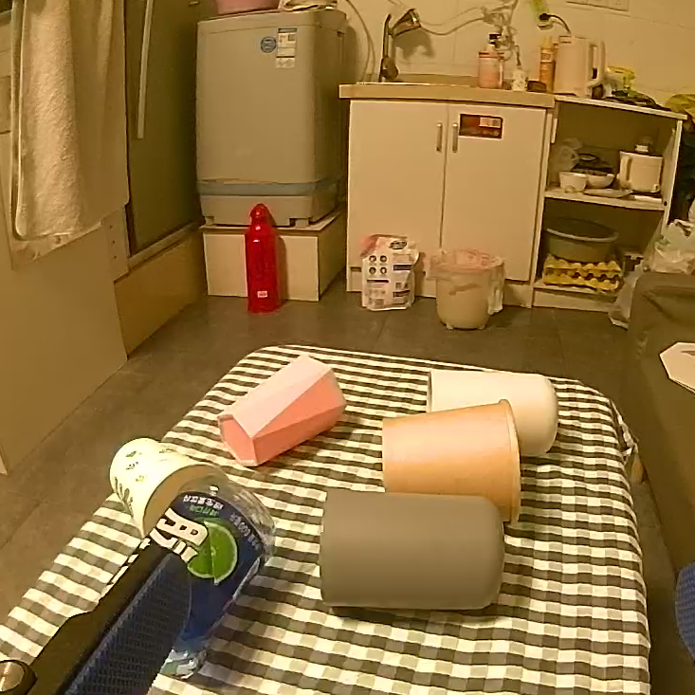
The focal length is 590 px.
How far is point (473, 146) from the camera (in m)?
1.933
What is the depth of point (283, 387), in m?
0.461
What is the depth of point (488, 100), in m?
1.852
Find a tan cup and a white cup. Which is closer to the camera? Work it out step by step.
Tan cup: pixel (465, 451), depth ≈ 37.5 cm
White cup: pixel (149, 473), depth ≈ 34.0 cm
Comparison: 34.0 < 37.5
Answer: white cup
